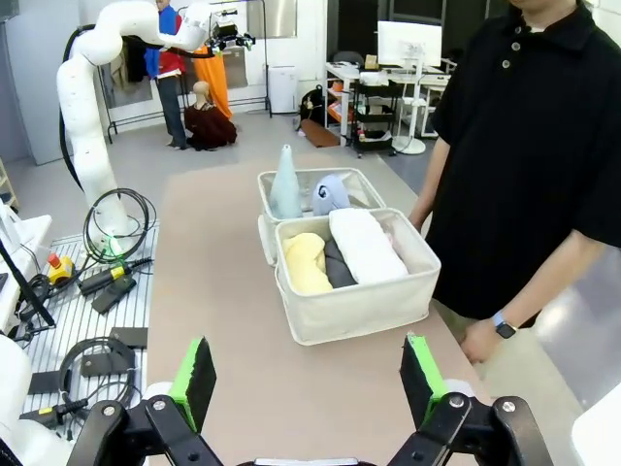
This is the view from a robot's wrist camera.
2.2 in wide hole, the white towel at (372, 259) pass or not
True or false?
False

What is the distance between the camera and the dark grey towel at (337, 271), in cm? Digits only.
70.0

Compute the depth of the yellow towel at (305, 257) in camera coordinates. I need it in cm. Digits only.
70.8

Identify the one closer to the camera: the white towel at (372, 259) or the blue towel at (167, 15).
white towel

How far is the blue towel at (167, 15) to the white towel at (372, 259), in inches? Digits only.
140.9

